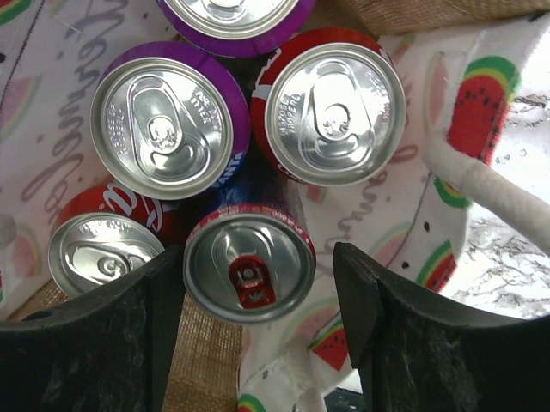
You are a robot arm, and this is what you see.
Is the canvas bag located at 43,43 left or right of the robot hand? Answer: Left
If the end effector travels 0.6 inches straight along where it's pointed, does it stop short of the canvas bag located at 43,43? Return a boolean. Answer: True
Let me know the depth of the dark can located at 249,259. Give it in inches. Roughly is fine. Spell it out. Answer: Five inches
